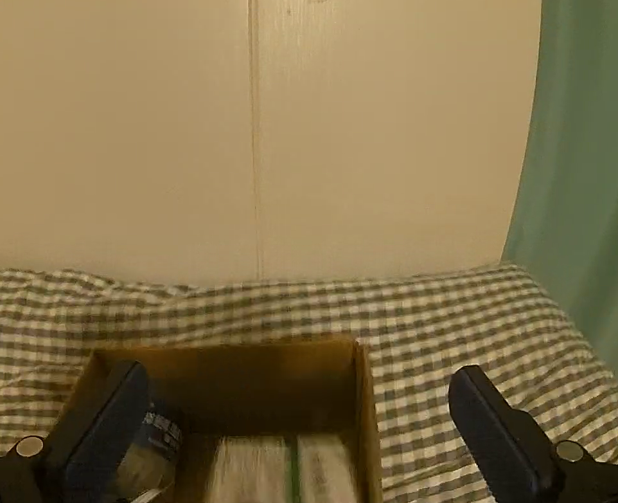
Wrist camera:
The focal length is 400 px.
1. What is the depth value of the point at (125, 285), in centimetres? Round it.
42 centimeters
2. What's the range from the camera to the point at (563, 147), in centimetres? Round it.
47 centimeters
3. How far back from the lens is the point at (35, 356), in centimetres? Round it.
35 centimeters
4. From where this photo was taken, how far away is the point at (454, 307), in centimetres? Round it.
41 centimeters
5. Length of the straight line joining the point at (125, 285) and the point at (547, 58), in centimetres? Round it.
59 centimeters
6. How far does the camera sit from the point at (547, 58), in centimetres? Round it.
39 centimeters
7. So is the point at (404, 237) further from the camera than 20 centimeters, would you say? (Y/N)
Y
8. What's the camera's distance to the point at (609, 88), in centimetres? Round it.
43 centimeters
